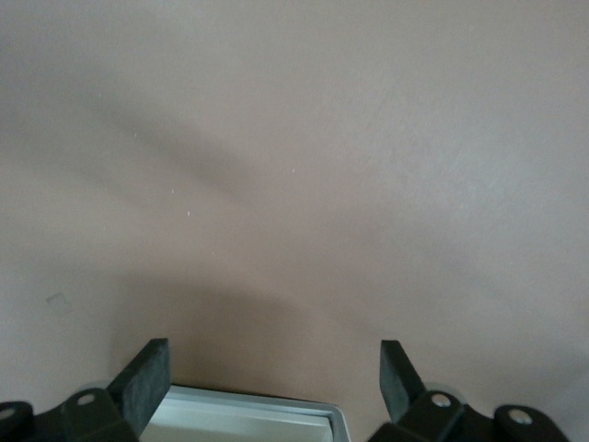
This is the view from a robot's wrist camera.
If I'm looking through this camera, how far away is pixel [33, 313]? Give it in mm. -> About 374 millimeters.
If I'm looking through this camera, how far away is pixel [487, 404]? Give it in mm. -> About 449 millimeters.
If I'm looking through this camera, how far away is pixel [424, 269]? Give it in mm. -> About 378 millimeters.
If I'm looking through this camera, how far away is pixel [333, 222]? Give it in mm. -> About 356 millimeters.
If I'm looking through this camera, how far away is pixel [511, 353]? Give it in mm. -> About 422 millimeters.
